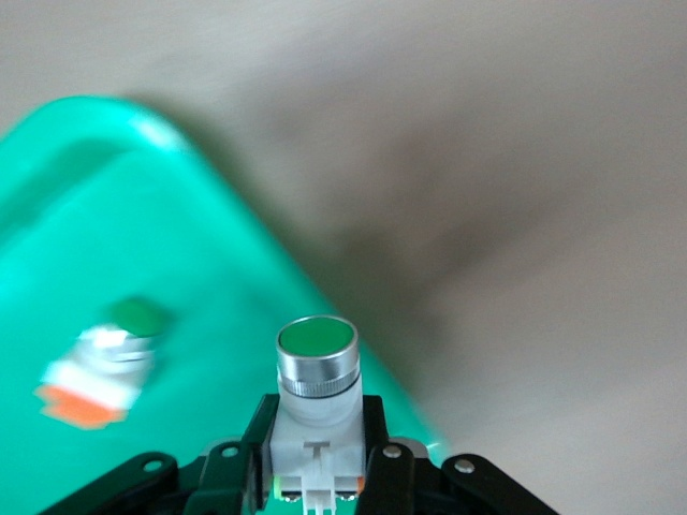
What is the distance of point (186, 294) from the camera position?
21.4 centimetres

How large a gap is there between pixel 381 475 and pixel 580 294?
176 millimetres

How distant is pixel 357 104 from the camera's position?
0.586 ft

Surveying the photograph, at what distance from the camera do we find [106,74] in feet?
0.554

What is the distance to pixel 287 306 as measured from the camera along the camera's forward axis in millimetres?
192

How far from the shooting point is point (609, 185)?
7.87 inches

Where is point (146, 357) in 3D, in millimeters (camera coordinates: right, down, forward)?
(-109, 52, 226)

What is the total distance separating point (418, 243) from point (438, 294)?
0.109ft

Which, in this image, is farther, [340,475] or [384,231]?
[384,231]

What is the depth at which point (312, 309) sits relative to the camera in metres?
0.193

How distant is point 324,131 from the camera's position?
0.183 meters

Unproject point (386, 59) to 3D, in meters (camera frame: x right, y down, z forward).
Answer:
(0.017, -0.084, 0.171)

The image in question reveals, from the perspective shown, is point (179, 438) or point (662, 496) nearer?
point (179, 438)

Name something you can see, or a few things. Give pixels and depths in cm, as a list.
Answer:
- green tray (162, 247): 20.2 cm
- green cap (317, 337): 13.3 cm

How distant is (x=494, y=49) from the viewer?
17.2cm

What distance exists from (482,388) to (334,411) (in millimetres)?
156

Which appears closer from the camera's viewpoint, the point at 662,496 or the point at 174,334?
the point at 174,334
